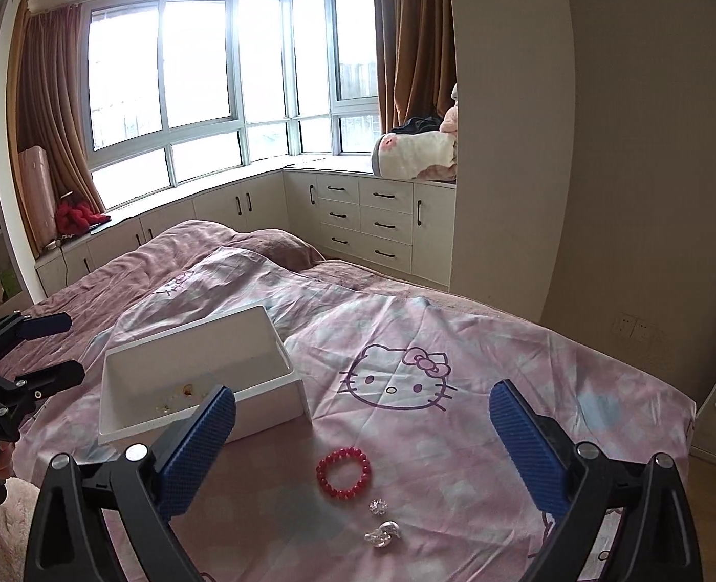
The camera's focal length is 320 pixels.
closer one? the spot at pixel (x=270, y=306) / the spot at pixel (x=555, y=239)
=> spot at pixel (x=270, y=306)
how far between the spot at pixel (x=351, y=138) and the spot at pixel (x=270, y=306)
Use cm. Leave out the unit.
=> 218.6
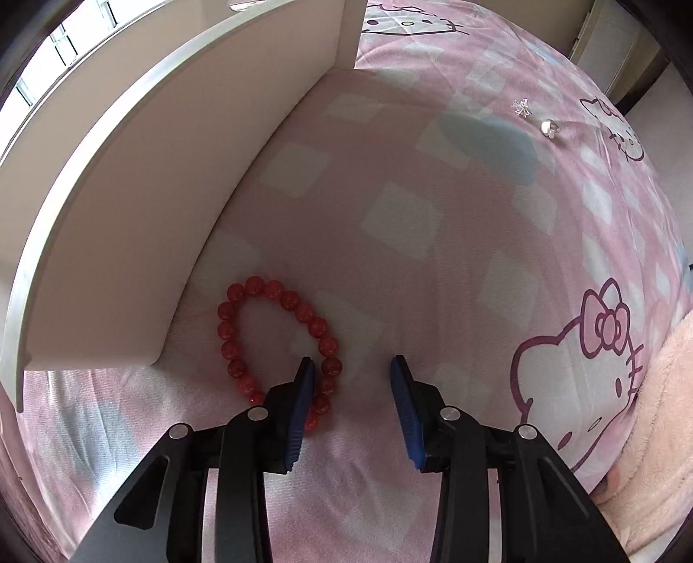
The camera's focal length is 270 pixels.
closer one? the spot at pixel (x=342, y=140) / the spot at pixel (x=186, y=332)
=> spot at pixel (x=186, y=332)
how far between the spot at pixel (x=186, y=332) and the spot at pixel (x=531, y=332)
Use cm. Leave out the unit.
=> 18.3
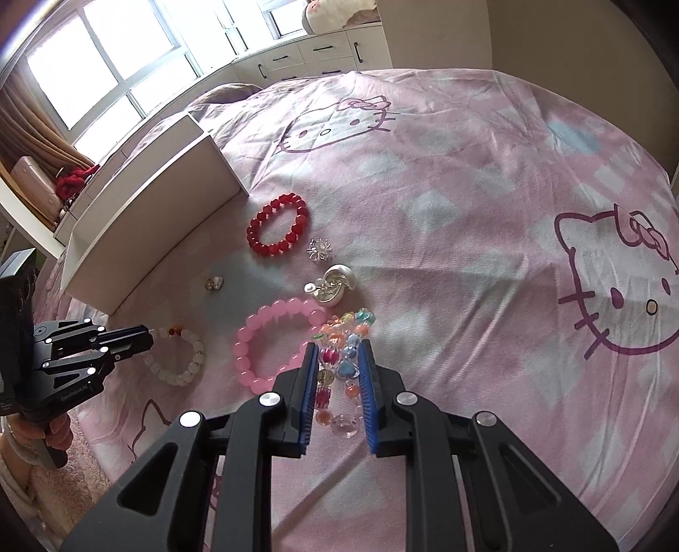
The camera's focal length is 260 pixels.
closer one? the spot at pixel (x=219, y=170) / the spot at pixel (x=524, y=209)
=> spot at pixel (x=524, y=209)
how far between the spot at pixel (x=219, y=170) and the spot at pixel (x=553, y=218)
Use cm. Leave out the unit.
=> 34.2
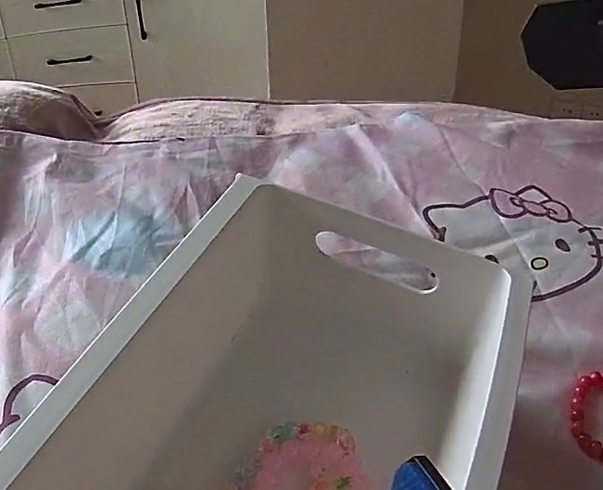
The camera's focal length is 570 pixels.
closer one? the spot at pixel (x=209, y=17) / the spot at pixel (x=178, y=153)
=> spot at pixel (x=178, y=153)
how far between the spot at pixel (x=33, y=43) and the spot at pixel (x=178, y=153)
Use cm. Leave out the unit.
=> 113.9
